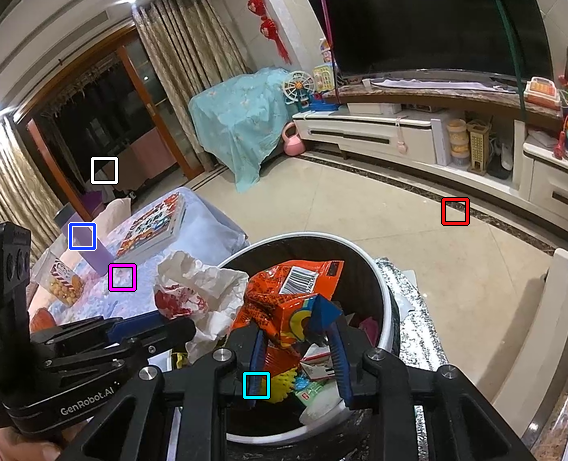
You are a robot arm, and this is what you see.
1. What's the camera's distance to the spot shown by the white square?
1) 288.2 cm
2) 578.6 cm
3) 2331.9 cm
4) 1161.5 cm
1) 288.2 cm
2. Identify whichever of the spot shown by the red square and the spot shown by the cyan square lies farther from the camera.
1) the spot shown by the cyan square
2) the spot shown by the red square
2) the spot shown by the red square
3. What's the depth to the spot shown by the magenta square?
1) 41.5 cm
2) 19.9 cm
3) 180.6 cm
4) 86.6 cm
1) 41.5 cm
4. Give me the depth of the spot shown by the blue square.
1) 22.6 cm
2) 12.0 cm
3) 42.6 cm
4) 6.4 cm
3) 42.6 cm
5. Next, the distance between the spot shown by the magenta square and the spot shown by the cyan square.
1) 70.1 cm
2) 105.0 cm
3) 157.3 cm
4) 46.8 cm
4) 46.8 cm
